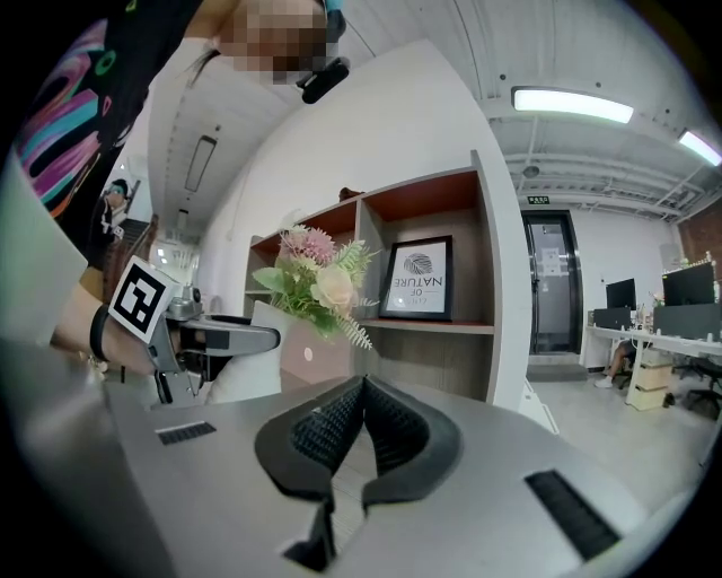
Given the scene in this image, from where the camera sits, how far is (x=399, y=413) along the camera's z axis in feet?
0.244

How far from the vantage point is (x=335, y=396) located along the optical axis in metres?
0.081

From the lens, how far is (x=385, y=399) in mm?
84

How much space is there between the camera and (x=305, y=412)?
6.4 cm

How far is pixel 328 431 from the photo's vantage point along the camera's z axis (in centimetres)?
7.2

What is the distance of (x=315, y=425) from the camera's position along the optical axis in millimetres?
65
